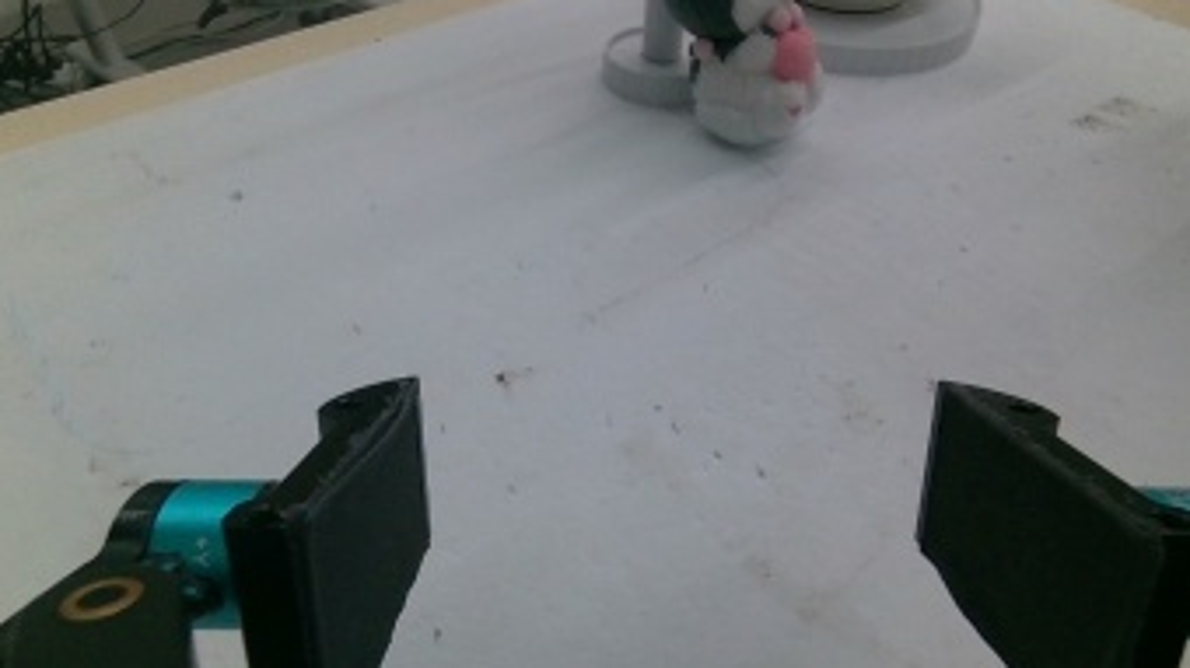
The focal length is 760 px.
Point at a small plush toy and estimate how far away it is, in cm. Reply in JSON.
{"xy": [754, 68], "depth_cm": 31.8}
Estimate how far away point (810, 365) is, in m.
0.259
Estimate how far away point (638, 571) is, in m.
0.206
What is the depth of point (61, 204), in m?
0.305
